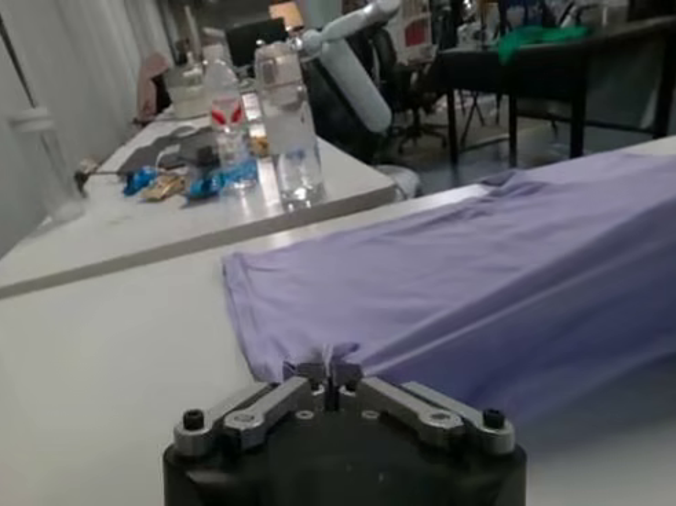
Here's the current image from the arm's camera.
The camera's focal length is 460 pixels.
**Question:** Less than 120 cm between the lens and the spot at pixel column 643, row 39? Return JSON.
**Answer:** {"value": false}

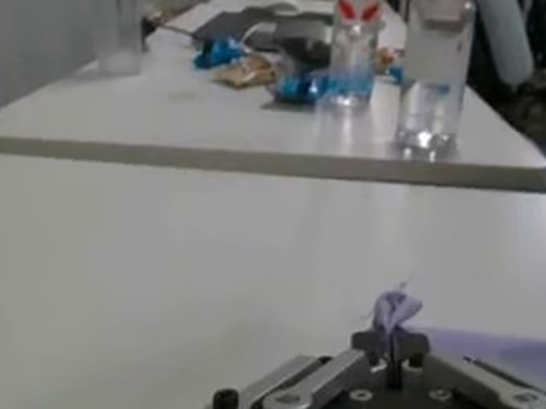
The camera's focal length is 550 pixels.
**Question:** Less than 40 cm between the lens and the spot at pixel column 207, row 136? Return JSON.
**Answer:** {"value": false}

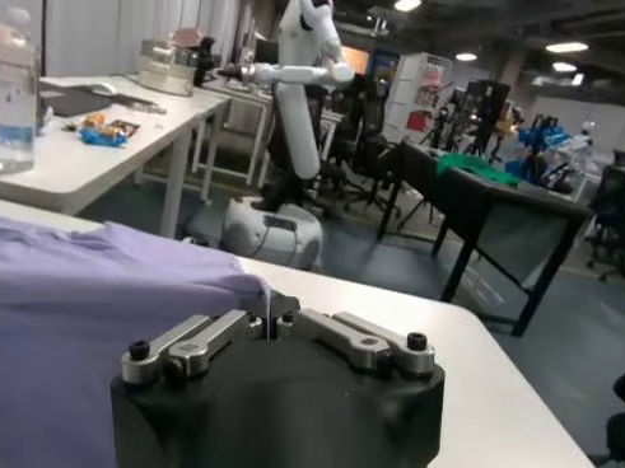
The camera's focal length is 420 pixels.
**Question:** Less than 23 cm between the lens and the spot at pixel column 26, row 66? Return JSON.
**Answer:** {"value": false}

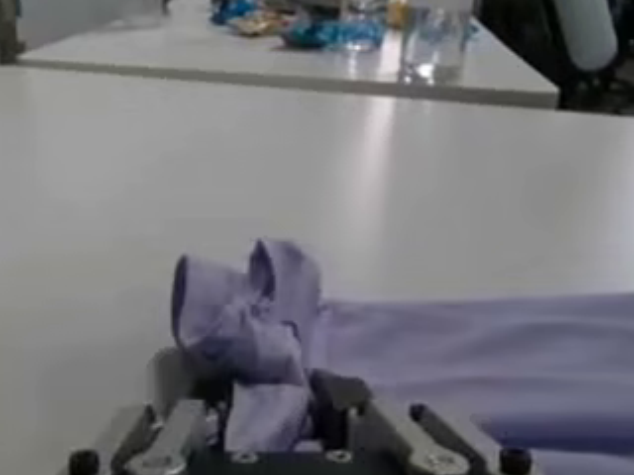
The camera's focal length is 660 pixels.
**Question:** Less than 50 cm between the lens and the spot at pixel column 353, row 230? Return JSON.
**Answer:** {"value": true}

